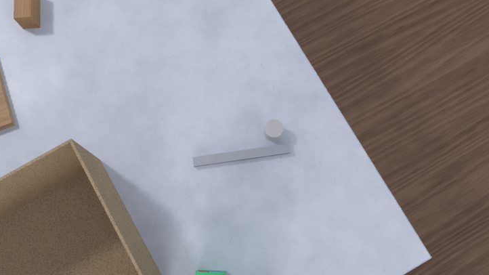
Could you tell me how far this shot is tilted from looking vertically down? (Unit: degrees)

Around 12°.

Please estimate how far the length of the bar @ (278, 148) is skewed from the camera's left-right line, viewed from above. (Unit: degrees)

Around 9°.

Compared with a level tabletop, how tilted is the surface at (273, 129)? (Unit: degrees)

Around 0°.

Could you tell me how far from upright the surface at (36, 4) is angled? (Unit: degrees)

Around 0°.

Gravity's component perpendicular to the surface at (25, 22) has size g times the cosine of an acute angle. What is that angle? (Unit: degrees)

Around 90°.

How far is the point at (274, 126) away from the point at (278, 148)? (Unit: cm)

Around 3 centimetres.

